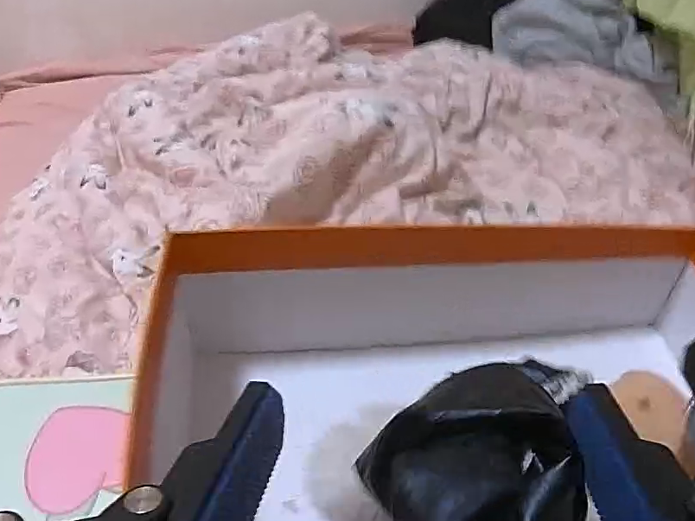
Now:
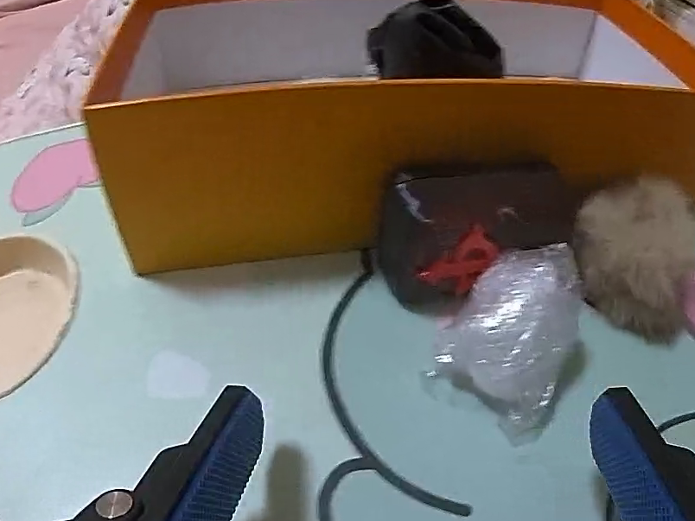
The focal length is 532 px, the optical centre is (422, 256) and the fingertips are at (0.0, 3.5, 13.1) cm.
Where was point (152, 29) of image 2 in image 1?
[182, 301]
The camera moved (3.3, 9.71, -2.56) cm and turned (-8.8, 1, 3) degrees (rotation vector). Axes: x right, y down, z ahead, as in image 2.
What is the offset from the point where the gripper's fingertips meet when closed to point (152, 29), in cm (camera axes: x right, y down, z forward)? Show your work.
Match in image 1: (182, 301)
Lens distortion: too large to triangulate
Depth: about 20.5 cm
Right of the camera: about -12.4 cm
Down from the camera: about -10.4 cm
From the fingertips = (right, down, depth) - fingertips = (-12.4, -10.4, 20.5) - (0.0, 3.5, 13.1) = (-12.4, -13.9, 7.4) cm
If I closed now, would that point be between the fingertips? no
